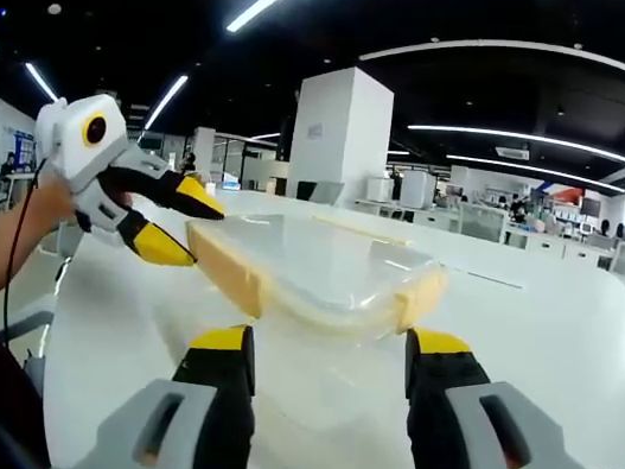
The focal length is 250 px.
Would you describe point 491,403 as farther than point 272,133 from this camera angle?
No

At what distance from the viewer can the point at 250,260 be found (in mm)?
119

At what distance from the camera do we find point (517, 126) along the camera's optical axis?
313.8 centimetres

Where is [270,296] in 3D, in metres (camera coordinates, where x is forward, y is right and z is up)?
(0.099, -0.017, -0.025)

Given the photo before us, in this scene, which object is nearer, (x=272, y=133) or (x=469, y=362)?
(x=469, y=362)

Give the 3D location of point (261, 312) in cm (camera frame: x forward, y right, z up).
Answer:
(10.4, -2.2, -3.4)

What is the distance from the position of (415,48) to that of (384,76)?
91.9 cm

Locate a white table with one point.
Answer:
(554,336)

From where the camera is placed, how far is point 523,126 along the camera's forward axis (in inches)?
119.03

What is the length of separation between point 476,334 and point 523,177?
655.9 cm

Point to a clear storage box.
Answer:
(317,271)

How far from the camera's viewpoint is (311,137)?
3.308 metres

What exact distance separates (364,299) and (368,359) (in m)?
0.103

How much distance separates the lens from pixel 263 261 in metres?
0.120

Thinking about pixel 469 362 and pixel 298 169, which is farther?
pixel 298 169

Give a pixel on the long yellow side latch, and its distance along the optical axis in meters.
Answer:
(228, 265), 0.124 meters

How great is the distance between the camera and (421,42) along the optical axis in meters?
2.039

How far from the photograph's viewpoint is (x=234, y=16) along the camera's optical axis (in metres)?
1.951

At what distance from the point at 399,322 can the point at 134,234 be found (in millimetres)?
177

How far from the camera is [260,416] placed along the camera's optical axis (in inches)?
4.25
